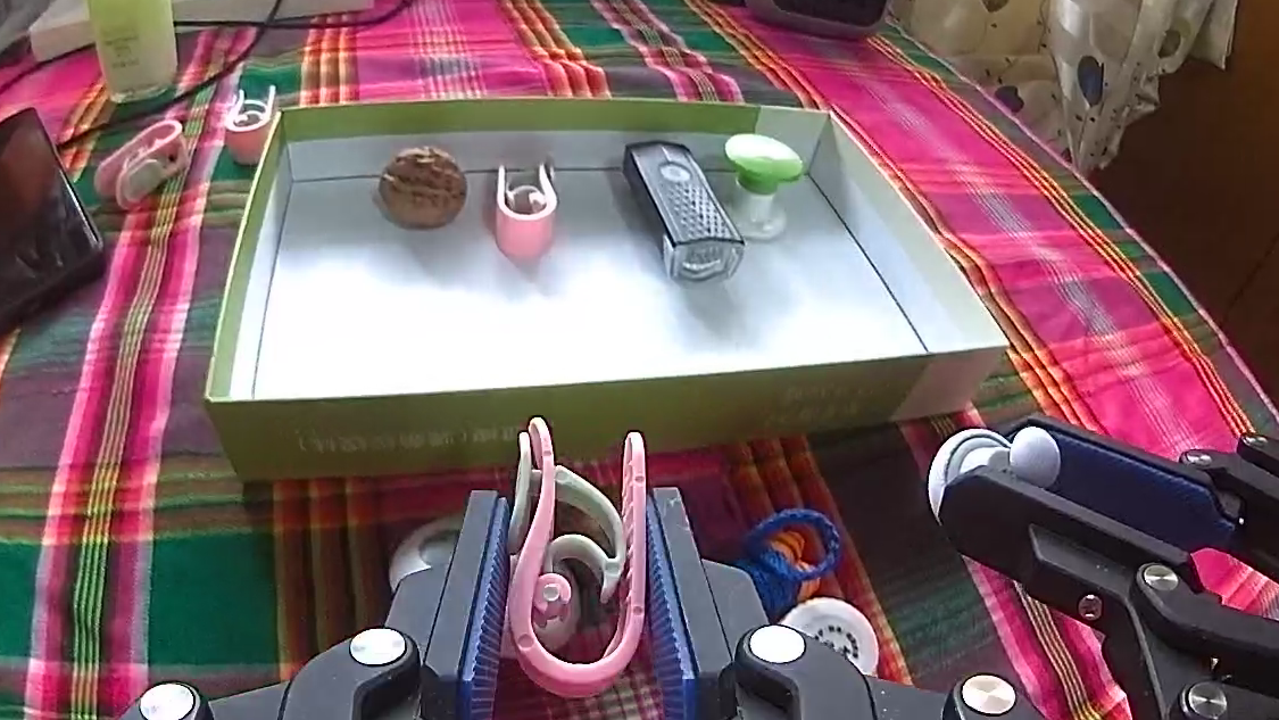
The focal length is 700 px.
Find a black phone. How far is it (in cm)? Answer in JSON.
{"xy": [10, 226], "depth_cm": 22.3}
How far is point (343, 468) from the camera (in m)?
0.18
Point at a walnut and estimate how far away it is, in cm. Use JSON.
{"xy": [422, 187], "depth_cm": 23.9}
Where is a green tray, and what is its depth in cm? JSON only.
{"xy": [573, 408], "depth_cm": 17.4}
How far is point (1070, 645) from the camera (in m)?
0.16
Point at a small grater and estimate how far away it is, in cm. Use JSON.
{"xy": [683, 226], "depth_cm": 23.9}
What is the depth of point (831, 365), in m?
0.18
